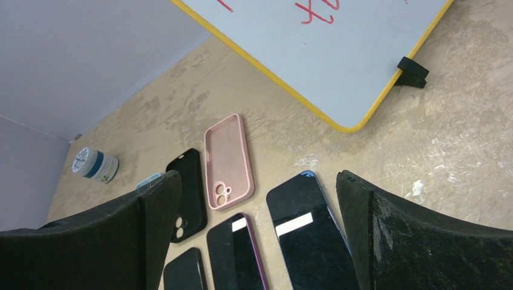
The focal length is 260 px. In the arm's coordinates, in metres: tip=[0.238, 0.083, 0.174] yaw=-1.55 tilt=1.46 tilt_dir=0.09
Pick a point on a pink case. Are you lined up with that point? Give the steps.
Pink case: at (228, 176)
Spot straight below the gripper: (347, 233)
Gap right in the picture ≈ -0.159 m
Gap up in the picture ≈ 0.103 m
Picture right, in the arm's axes = (cos(yaw), sin(yaw)) = (cos(-1.55), sin(-1.55)) = (0.021, -1.000)
Picture up, in the arm's axes = (-sin(yaw), cos(yaw)) = (1.000, 0.021)
Move = gap right * picture right + gap up * picture up = -0.159 * (0.021, -1.000) + 0.103 * (1.000, 0.021) = (0.100, 0.161) m
Target = tip + move = (0.238, 0.083) + (0.100, 0.161) = (0.338, 0.244) m
Distance to move = sqrt(0.100^2 + 0.161^2) = 0.190 m
Lined up (within 0.02 m)? 0.190 >= 0.02, so no
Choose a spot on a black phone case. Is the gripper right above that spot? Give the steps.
Black phone case: at (186, 164)
Spot straight below the gripper: (347, 233)
Gap right in the picture ≈ -0.258 m
Gap up in the picture ≈ 0.151 m
Picture right, in the arm's axes = (cos(yaw), sin(yaw)) = (cos(-1.55), sin(-1.55)) = (0.021, -1.000)
Picture up, in the arm's axes = (-sin(yaw), cos(yaw)) = (1.000, 0.021)
Move = gap right * picture right + gap up * picture up = -0.258 * (0.021, -1.000) + 0.151 * (1.000, 0.021) = (0.146, 0.261) m
Target = tip + move = (0.238, 0.083) + (0.146, 0.261) = (0.384, 0.344) m
Distance to move = sqrt(0.146^2 + 0.261^2) = 0.299 m
Lined up (within 0.02 m)? 0.299 >= 0.02, so no
